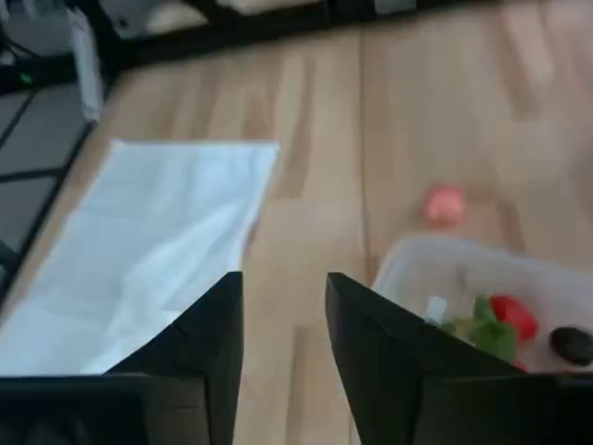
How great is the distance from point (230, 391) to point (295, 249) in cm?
29.0

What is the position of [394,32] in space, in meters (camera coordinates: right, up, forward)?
(0.123, 0.241, 0.522)

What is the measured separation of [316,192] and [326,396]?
0.189 meters

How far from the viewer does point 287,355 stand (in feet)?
1.027

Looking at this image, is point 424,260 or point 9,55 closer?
point 424,260

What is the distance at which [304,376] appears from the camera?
11.86 inches

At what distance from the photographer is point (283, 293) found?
34.4cm

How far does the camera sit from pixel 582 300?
26.1 cm

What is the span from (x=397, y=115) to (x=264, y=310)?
0.825 feet

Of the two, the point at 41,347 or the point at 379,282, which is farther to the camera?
the point at 41,347

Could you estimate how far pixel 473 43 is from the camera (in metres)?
0.480

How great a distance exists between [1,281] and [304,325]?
1.124 ft

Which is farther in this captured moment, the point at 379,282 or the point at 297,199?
the point at 297,199

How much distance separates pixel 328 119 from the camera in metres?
0.457

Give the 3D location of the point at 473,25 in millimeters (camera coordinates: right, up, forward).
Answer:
(210, 235, 499)

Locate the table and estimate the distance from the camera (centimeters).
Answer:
(283, 328), 32.6 centimeters

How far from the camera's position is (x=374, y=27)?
1.765ft

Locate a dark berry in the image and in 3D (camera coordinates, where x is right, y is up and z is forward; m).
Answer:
(571, 344), at (0.168, -0.075, 0.264)

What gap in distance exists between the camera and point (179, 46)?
1.953ft
